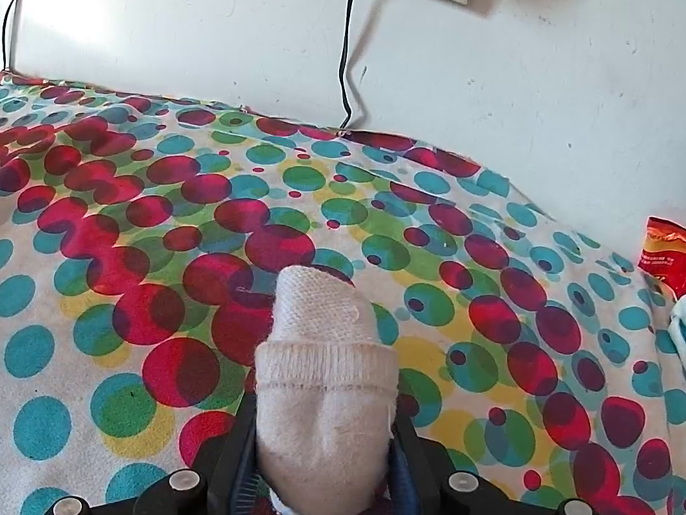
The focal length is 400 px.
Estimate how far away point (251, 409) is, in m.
0.103
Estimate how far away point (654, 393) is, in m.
0.145
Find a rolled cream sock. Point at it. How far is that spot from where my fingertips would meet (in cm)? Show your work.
Where the fingertips would meet: at (324, 415), depth ~ 12.9 cm
Rolled cream sock: at (325, 384), depth ~ 9.9 cm
Forward = object depth - fingertip depth = 9.9 - 12.9 = -3.0 cm
Right of the fingertips ~ 0.0 cm
Down from the fingertips ~ -1.7 cm
Distance = sqrt(forward**2 + right**2 + down**2) = sqrt((-3.0)**2 + 0.0**2 + (-1.7)**2) = 3.4 cm
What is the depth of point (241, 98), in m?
0.269
